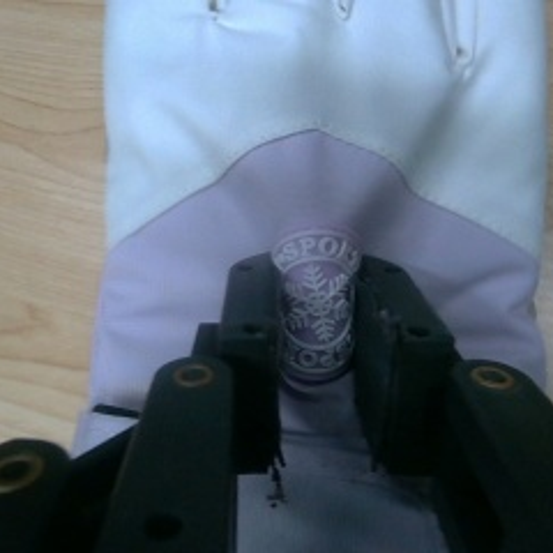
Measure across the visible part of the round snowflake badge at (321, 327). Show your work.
Real size: about 2.6 cm
Edges: (313, 234), (327, 381)
Size in the image = sqrt((327 - 313)^2 + (381 - 234)^2) = 148 px
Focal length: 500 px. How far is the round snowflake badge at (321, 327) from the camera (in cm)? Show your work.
Distance from the camera = focal length * real size / size in the image = 500 * 2.6 / 148 = 8.8 cm
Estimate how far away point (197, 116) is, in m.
0.09
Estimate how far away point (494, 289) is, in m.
0.10
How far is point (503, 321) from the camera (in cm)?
9.7
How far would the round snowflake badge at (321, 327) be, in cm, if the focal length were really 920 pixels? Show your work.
Distance from the camera = focal length * real size / size in the image = 920 * 2.6 / 148 = 16.2 cm
